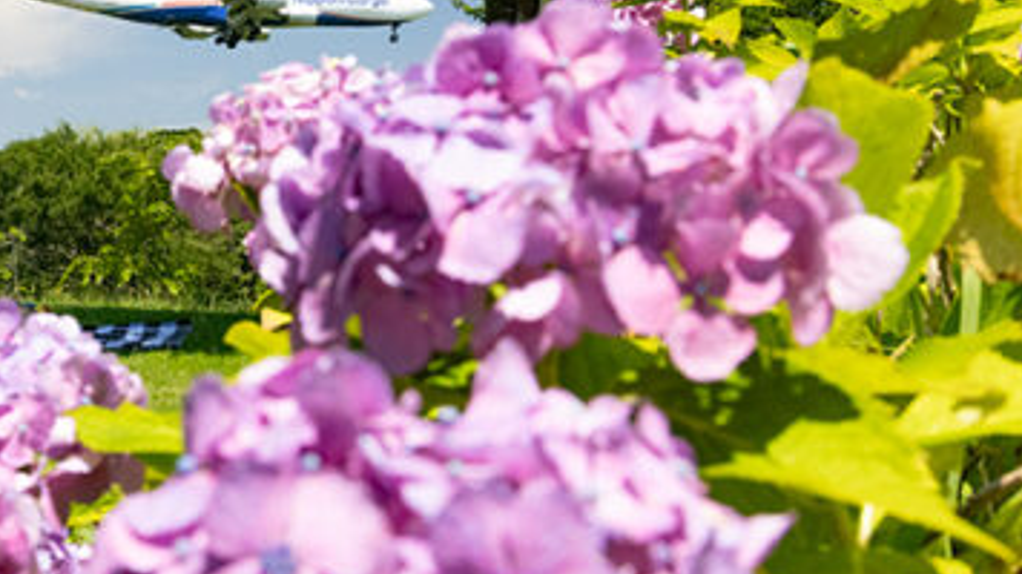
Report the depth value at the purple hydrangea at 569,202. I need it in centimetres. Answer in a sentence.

The z-distance from the camera to the purple hydrangea at 569,202 is 38.9cm.

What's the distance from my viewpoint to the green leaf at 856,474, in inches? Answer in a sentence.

The green leaf at 856,474 sits 14.6in from the camera.

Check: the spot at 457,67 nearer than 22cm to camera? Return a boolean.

false

